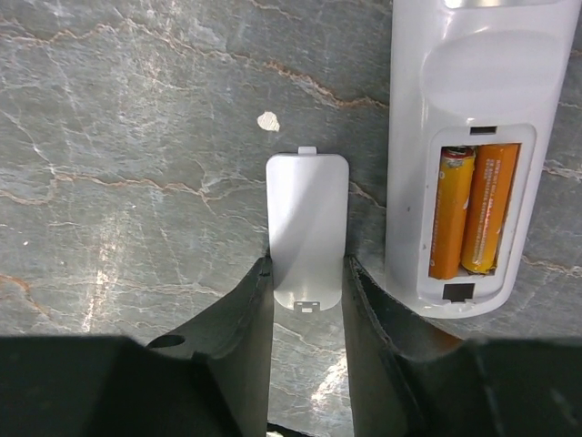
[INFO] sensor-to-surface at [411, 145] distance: 4.2 inches
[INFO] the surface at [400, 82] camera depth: 4.0 inches
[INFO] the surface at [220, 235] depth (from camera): 5.9 inches
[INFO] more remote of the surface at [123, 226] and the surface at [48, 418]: The surface at [123, 226]
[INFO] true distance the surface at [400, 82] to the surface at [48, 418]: 3.9 inches
